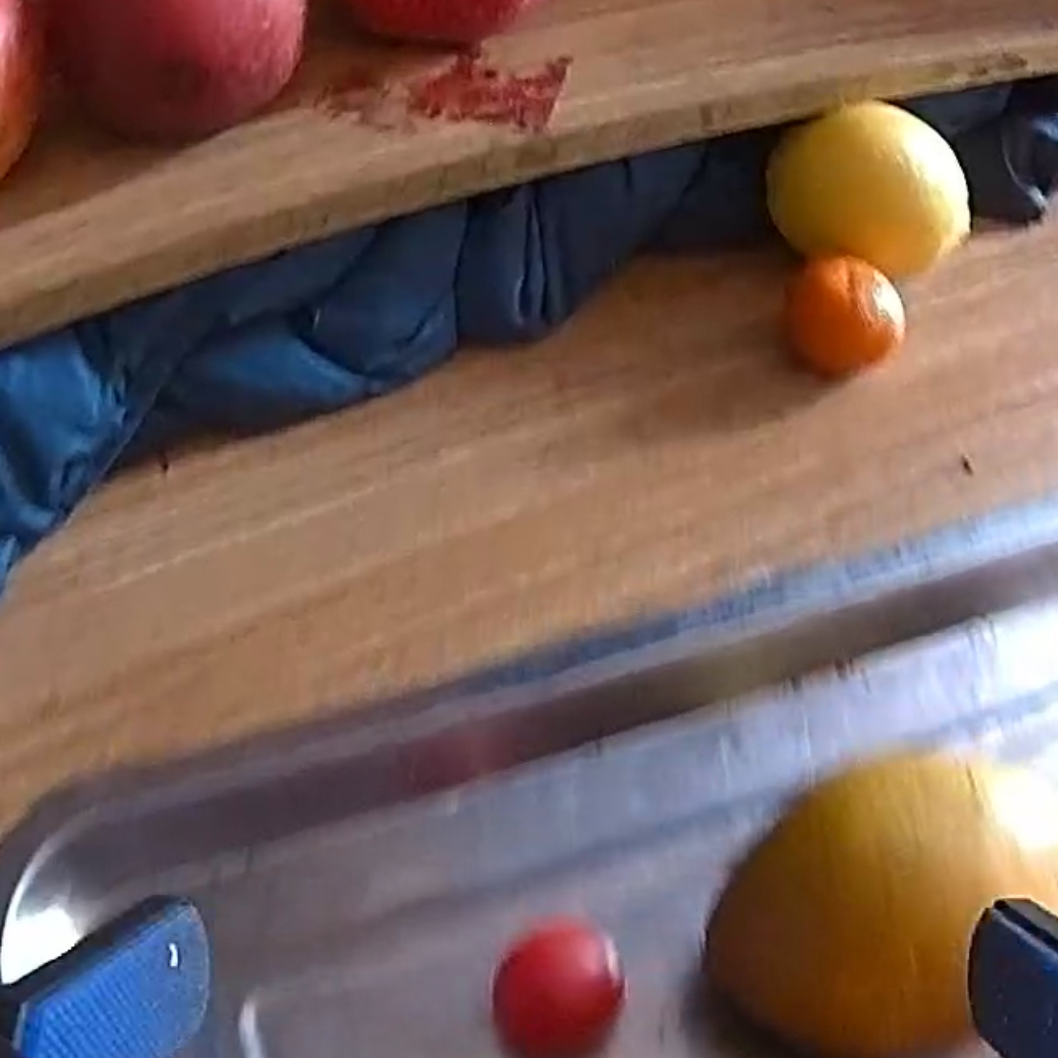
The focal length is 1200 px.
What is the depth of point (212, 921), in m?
0.229
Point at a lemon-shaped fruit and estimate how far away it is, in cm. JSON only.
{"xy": [861, 181], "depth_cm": 32.0}
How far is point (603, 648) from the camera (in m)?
0.256
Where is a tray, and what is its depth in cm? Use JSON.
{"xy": [367, 858], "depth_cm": 23.9}
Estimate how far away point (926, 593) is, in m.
0.272
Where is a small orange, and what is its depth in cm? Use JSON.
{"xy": [842, 312], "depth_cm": 31.3}
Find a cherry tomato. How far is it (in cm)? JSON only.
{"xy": [556, 997], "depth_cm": 20.9}
